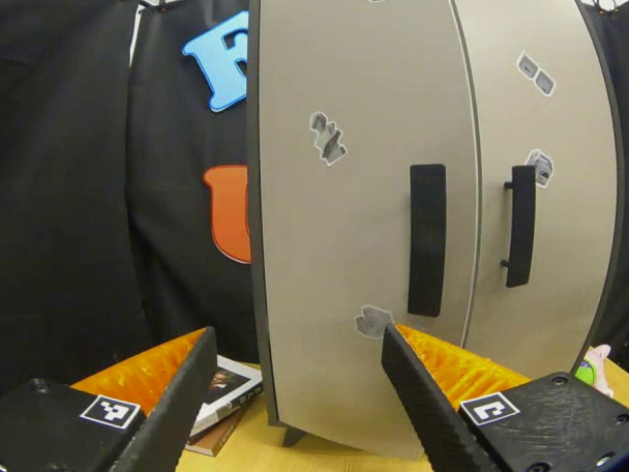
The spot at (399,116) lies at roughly 28.8cm from the camera.
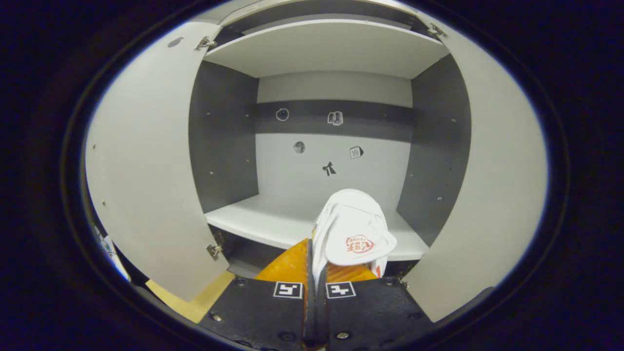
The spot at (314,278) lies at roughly 8.5cm from the camera.
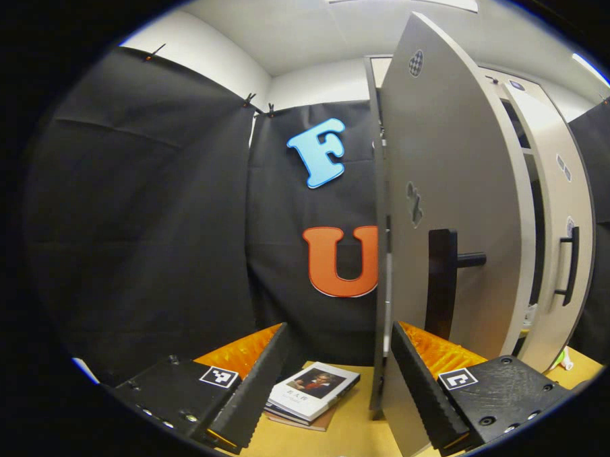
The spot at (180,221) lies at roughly 65.6cm from the camera.
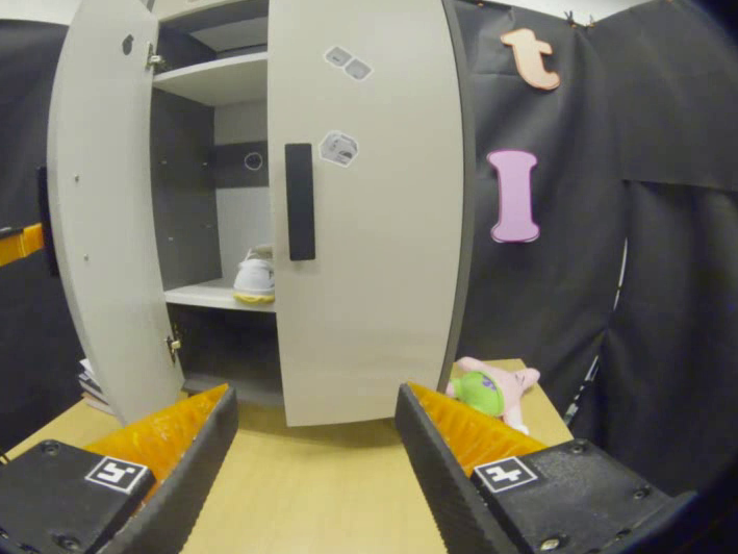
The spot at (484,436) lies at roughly 10.3cm from the camera.
